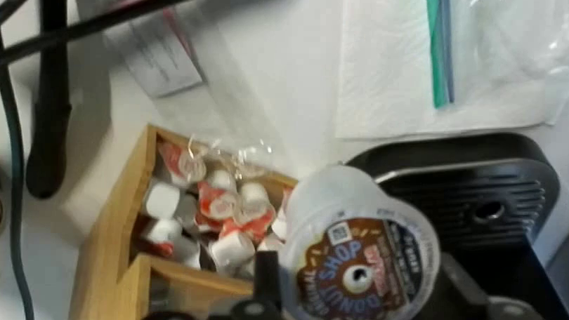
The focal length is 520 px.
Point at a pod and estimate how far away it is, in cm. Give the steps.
Pixel: (355, 255)
Endpoints: (285, 242), (438, 272)
Apparent size = sqrt((438 - 285)^2 + (272 - 242)^2) = 156 px
Physical size: about 4.8 cm
Distance = focal length * physical size / apparent size = 520 * 4.8 / 156 = 16.0 cm
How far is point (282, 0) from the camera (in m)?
0.334
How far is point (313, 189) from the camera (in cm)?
17.6
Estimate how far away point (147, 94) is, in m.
0.375
